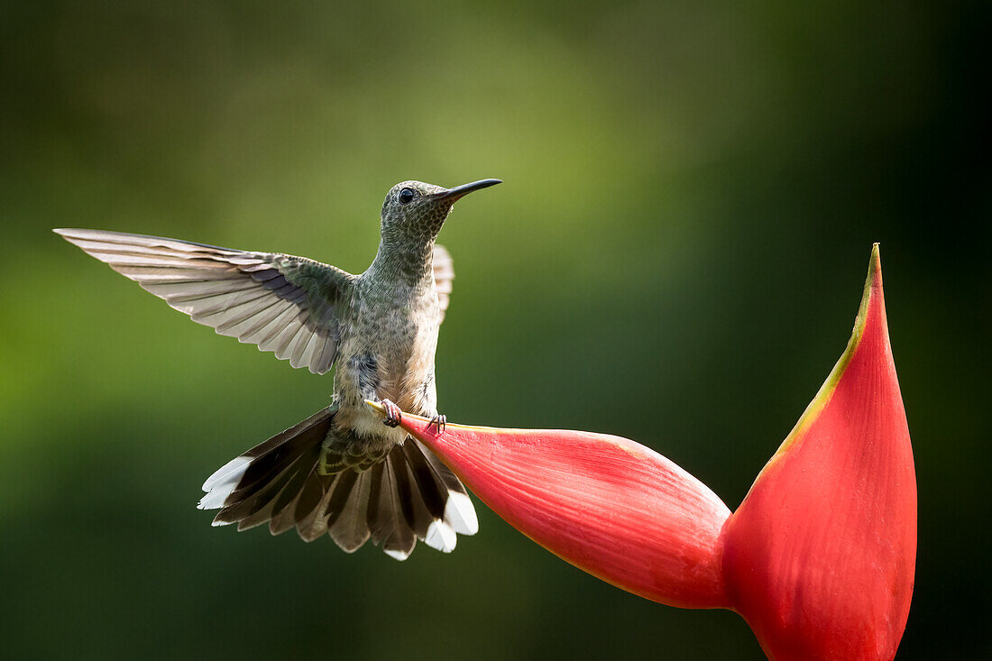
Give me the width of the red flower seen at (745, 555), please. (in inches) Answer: 5.4
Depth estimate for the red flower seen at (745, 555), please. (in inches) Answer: 16.0
